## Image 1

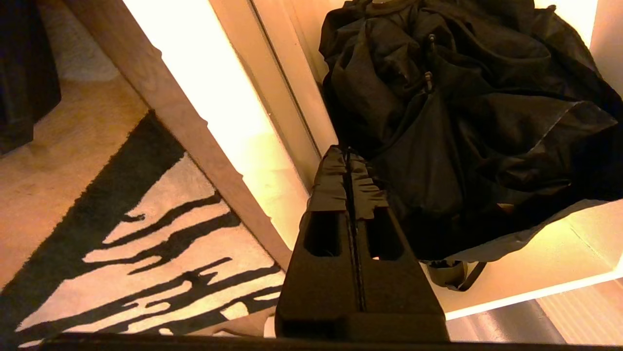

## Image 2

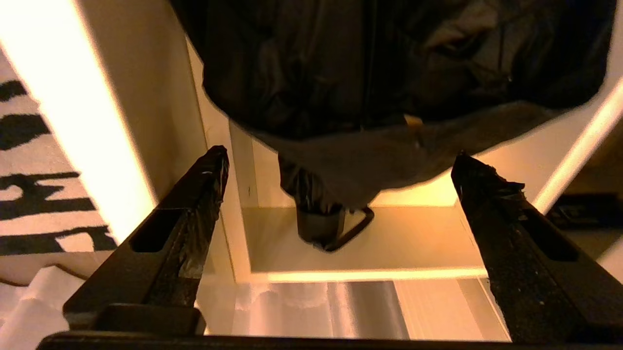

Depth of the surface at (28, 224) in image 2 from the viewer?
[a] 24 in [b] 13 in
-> a
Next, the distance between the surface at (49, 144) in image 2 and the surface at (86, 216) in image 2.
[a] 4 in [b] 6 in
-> b
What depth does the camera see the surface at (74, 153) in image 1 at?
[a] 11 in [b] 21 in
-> b
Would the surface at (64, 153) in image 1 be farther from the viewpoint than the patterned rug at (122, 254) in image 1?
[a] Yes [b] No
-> b
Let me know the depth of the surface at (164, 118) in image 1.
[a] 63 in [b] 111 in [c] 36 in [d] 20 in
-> d
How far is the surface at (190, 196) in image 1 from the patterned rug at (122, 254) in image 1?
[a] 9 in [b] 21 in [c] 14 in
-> a
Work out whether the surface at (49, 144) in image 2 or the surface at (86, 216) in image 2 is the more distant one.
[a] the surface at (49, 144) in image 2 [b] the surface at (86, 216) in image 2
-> b
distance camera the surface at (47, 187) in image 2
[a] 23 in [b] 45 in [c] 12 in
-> a
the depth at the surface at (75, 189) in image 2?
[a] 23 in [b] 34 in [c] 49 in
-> a
